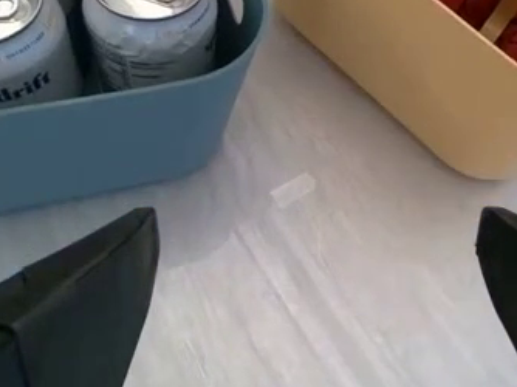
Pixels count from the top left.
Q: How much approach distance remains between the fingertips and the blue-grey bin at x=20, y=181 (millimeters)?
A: 125 millimeters
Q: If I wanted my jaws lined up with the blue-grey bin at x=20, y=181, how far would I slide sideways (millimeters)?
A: 137 millimeters to the left
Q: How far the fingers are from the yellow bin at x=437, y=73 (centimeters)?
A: 22.1 centimeters
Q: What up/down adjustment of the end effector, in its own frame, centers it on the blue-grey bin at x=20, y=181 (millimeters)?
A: 45 millimeters down
